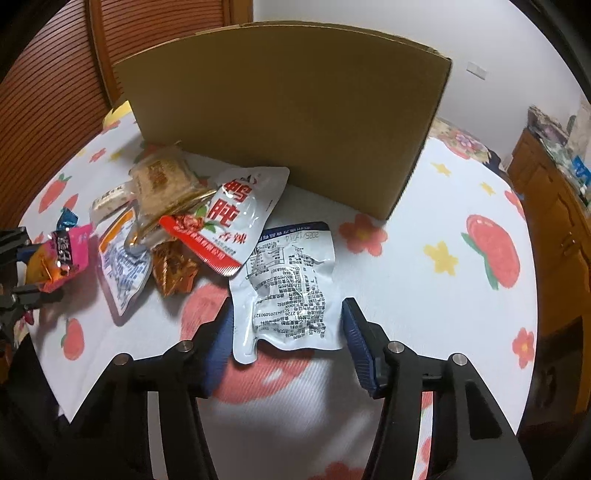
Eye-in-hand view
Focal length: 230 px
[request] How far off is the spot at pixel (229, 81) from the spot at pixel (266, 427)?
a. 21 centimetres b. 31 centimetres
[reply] a.
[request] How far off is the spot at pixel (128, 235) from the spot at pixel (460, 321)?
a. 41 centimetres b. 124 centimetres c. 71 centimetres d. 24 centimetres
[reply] d.
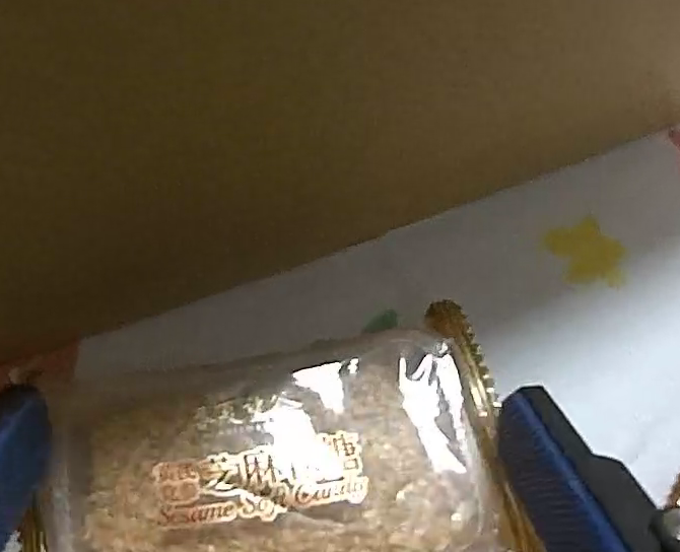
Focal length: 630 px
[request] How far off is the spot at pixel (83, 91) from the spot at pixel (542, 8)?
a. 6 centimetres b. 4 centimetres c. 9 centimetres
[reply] c.
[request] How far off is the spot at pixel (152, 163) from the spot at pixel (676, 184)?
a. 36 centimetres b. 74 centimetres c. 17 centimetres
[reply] c.
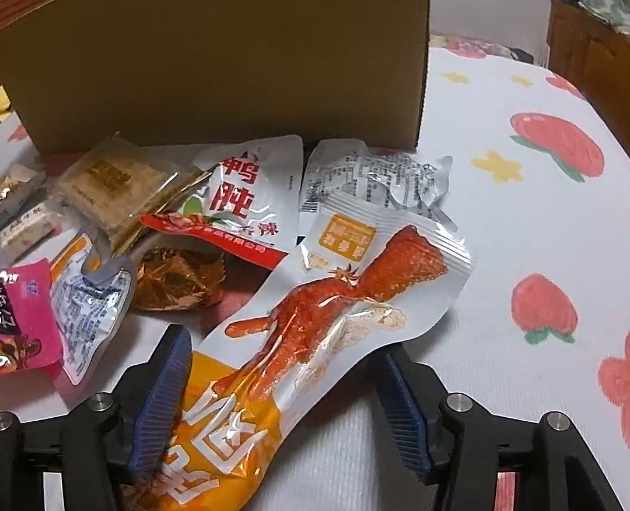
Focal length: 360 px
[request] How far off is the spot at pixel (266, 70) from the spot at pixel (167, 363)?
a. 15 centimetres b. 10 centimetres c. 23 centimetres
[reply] a.
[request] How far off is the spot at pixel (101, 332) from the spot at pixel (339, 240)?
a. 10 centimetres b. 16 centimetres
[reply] a.
